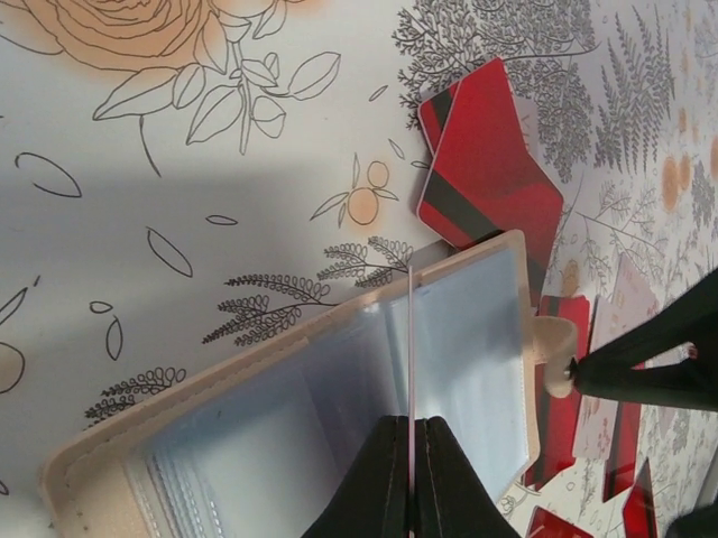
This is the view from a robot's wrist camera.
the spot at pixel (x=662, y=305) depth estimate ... 33.3 cm.
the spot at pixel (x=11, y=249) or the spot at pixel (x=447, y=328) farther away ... The spot at pixel (x=447, y=328).
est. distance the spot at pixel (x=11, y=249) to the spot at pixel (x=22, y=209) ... 0.7 cm.
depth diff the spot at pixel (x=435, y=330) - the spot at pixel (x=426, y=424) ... 6.8 cm.
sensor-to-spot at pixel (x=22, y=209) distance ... 8.8 cm.
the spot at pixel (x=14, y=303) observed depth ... 8.8 cm.
